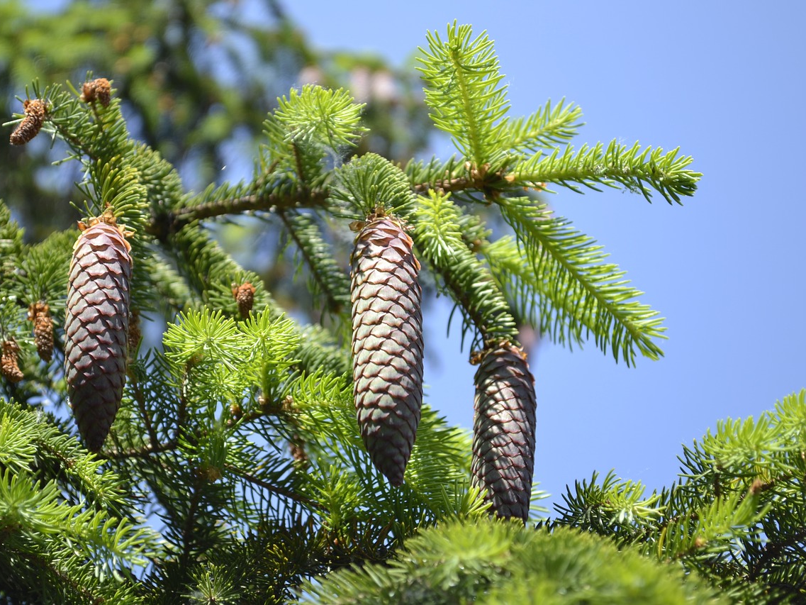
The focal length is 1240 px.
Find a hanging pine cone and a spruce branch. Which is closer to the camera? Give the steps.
Hanging pine cone: at (387, 343), depth ≈ 54.0 cm
Spruce branch: at (612, 170), depth ≈ 61.3 cm
Compare the depths: 54.0 < 61.3
Closer: hanging pine cone
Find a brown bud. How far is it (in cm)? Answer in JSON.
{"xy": [42, 329], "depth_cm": 61.9}
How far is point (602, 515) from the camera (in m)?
0.567
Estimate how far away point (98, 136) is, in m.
0.644
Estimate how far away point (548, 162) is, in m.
0.630
